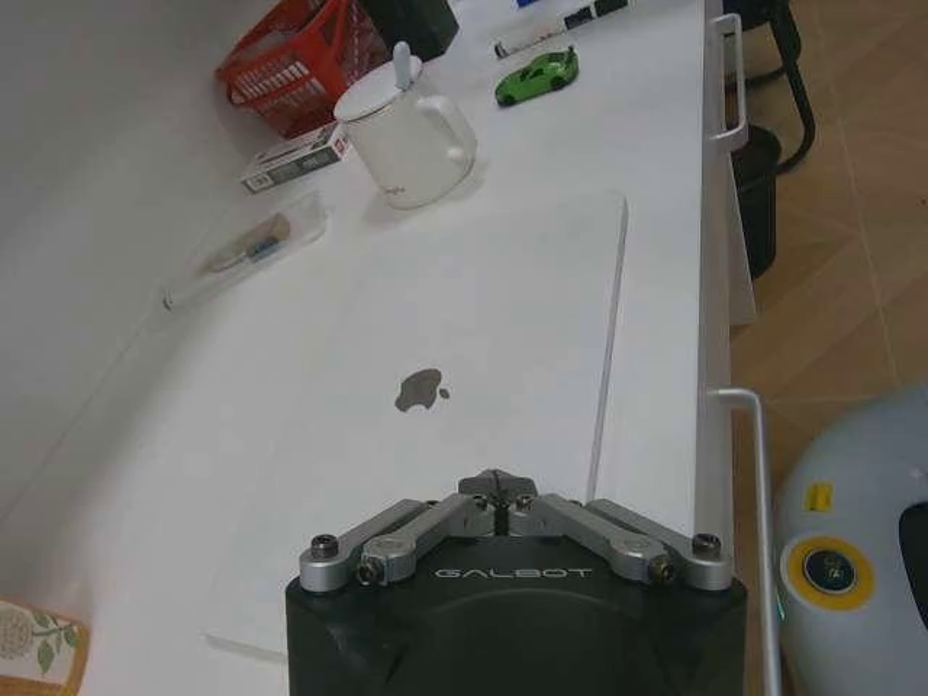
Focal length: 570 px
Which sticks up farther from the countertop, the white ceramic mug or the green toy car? white ceramic mug
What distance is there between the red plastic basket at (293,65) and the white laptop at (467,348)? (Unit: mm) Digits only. 488
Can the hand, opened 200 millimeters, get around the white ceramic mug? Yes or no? yes
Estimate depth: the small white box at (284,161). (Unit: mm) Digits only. 686
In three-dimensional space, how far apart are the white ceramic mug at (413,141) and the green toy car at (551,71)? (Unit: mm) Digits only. 146
